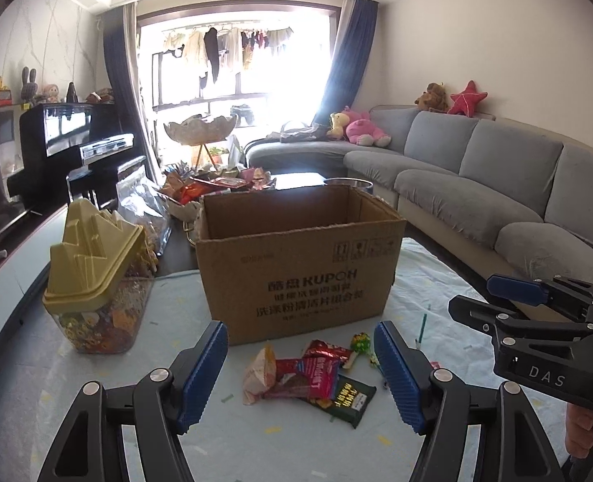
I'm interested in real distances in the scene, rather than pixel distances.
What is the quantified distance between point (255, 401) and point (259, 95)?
4.27 m

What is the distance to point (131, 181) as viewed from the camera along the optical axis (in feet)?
1.59

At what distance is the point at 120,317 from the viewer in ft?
0.88

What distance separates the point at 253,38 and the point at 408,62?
191.9 centimetres

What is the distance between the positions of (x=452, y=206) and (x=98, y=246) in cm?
113.0

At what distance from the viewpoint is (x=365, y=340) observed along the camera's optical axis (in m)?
0.28

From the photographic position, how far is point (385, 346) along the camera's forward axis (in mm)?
93

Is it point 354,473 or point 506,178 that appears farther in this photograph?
point 506,178

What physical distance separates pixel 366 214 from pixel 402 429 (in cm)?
28.4

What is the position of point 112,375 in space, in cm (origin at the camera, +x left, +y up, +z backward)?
(23.5, -16.4, -22.9)

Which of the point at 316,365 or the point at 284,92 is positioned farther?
the point at 284,92

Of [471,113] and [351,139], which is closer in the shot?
[471,113]

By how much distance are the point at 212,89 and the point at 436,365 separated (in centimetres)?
426.2

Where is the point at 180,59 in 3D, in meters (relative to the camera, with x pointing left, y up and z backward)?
(1.550, 2.474, -2.561)

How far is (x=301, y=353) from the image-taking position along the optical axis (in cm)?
28.6

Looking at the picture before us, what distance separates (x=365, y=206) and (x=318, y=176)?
0.77 metres

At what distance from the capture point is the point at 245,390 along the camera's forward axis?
0.23 metres

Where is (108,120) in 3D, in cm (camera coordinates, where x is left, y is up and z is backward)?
(185.5, 123.3, -183.3)

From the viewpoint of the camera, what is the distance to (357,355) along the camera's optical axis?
0.28 metres

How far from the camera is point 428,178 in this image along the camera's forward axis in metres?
1.11

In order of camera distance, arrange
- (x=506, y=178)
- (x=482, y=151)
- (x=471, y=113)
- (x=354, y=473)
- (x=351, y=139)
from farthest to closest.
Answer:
(x=351, y=139) > (x=471, y=113) > (x=482, y=151) > (x=506, y=178) > (x=354, y=473)

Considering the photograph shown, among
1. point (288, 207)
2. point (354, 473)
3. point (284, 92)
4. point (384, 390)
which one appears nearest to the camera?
point (354, 473)

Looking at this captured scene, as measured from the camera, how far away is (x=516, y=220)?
29.22 inches
